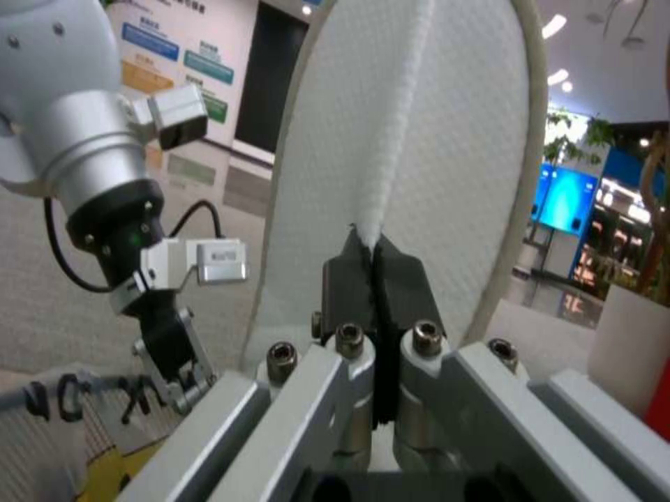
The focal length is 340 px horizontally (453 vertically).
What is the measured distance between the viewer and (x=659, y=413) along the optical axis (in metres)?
1.246

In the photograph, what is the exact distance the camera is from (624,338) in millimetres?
1422

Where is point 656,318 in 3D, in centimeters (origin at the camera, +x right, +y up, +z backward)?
(129.6, -20.8, -134.0)

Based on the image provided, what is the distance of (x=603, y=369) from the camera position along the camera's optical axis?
1490 mm

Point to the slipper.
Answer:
(419, 139)

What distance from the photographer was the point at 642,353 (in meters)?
1.369

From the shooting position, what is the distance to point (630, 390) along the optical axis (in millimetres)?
1396

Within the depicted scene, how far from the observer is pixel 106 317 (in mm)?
948

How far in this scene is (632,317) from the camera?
1404 millimetres

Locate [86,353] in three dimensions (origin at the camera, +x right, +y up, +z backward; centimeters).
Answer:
(-60.1, -18.9, -80.9)

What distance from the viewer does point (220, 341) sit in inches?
37.63
